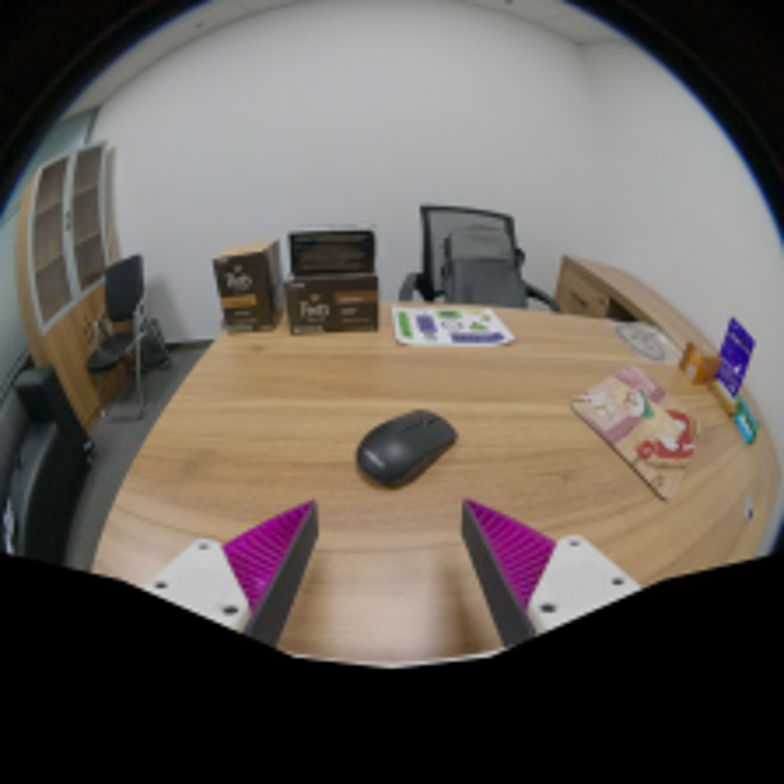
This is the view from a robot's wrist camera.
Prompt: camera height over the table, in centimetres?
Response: 24.2

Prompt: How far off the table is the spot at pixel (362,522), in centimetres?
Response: 0.0

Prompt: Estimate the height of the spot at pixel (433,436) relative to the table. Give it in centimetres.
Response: 2.4

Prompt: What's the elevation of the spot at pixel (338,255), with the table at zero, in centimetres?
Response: 12.6

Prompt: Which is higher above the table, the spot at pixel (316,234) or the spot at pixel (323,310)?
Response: spot at pixel (316,234)

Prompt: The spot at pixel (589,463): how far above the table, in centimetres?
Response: 0.0

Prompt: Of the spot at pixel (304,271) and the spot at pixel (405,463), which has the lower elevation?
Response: spot at pixel (405,463)

